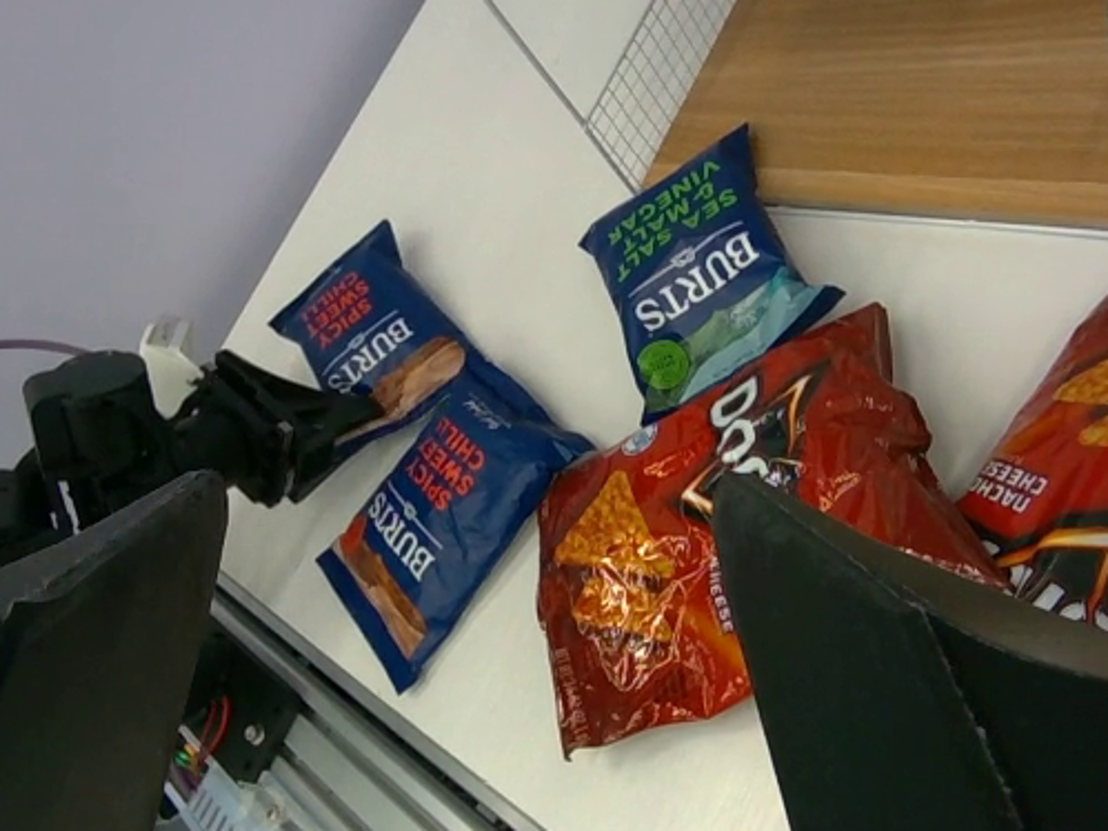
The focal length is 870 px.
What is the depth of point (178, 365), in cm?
63.1
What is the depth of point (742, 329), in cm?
47.6
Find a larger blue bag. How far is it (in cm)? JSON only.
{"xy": [438, 523], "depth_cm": 54.4}
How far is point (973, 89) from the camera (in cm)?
47.7
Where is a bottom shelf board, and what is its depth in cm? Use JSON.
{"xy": [922, 83], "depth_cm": 50.0}
